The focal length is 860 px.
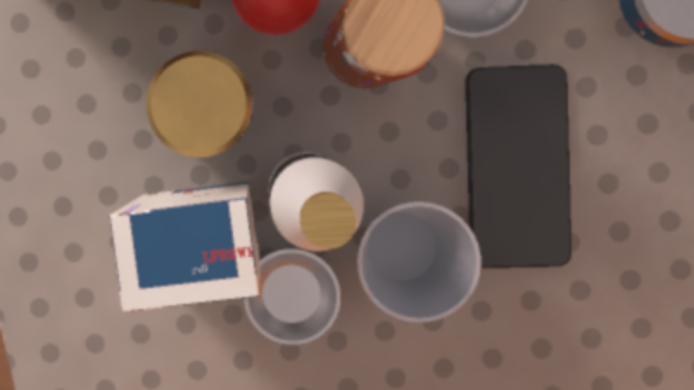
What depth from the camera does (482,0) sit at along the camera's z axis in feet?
2.30

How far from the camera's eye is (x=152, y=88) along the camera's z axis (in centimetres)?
57.7

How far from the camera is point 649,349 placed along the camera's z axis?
74.1cm

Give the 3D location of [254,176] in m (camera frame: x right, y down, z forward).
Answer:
(-0.076, -0.015, 0.698)

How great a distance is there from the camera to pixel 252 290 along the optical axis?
1.787ft

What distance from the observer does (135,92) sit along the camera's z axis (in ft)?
2.24

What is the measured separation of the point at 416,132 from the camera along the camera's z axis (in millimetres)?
708

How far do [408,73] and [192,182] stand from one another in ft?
0.72

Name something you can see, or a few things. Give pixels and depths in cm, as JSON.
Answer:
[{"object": "cup", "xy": [418, 261], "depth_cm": 71.3}, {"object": "phone", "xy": [518, 164], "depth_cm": 71.0}, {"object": "bowl", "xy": [294, 297], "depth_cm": 70.5}]

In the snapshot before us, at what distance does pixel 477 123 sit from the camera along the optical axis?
704 mm

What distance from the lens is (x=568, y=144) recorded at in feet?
2.34

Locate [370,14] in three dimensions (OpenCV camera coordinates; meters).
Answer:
(0.014, -0.113, 0.544)
